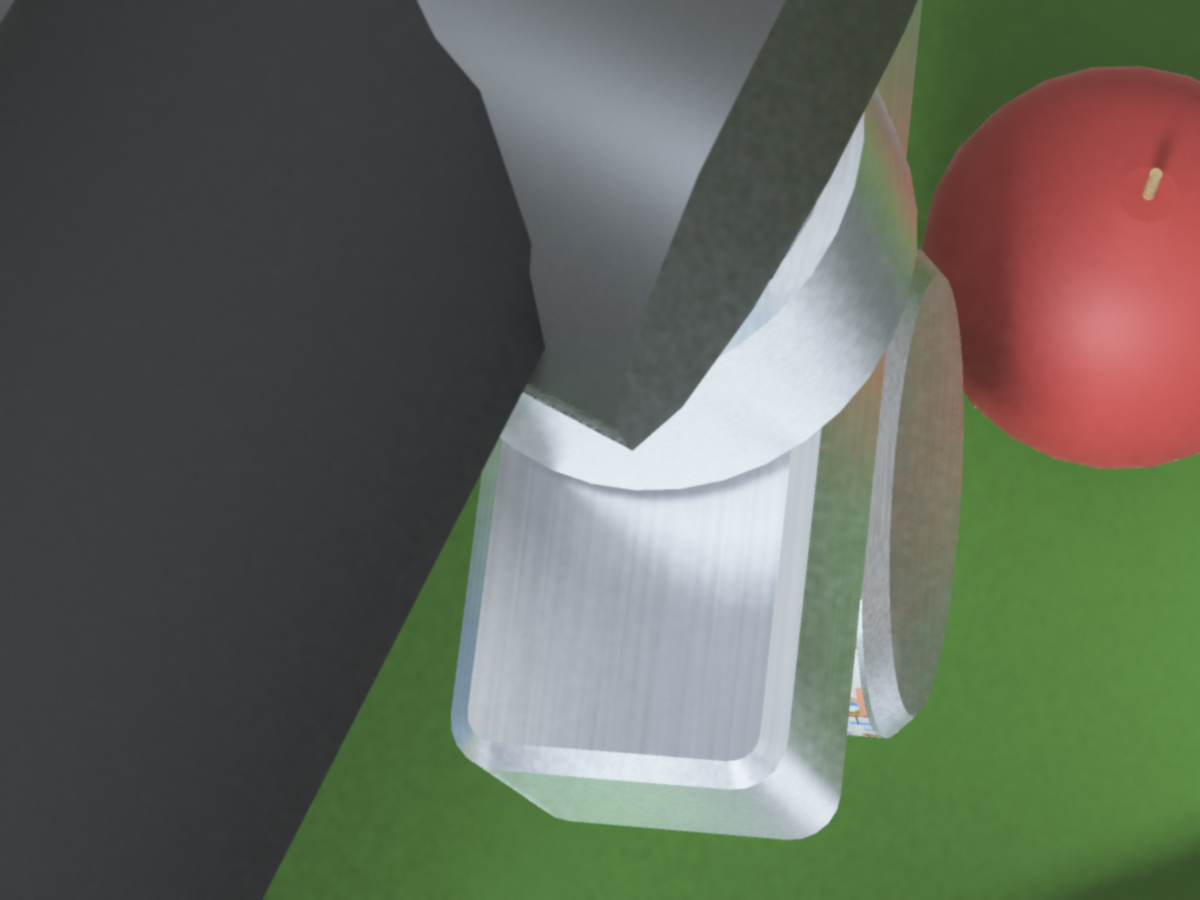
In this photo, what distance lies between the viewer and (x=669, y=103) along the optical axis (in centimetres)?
35.6

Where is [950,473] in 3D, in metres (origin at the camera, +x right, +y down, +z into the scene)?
(0.063, 0.004, 0.668)

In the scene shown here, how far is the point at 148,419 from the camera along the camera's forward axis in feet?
1.11

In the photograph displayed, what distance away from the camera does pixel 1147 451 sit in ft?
2.50

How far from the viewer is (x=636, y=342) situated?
1.215ft

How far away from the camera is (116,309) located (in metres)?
0.34

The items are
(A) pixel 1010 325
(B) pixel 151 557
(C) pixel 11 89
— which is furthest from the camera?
(A) pixel 1010 325

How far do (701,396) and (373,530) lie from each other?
12.4cm

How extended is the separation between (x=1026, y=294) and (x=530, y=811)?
0.15 metres

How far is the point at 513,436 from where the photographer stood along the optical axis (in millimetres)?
498

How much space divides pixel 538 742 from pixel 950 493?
7.20 inches

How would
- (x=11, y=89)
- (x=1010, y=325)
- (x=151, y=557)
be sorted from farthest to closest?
1. (x=1010, y=325)
2. (x=11, y=89)
3. (x=151, y=557)

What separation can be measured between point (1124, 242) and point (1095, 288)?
0.01 meters

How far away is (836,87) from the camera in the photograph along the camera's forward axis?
40.8 centimetres

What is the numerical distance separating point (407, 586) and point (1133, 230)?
1.316ft

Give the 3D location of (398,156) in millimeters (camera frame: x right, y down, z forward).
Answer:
(-19, -28, 355)

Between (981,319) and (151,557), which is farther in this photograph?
(981,319)

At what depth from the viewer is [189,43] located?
35.5 centimetres

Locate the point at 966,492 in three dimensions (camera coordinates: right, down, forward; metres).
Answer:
(0.079, 0.009, 0.801)

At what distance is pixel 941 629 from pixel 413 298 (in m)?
0.33

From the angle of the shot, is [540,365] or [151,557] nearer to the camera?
[151,557]

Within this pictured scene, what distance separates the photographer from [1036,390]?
2.464ft
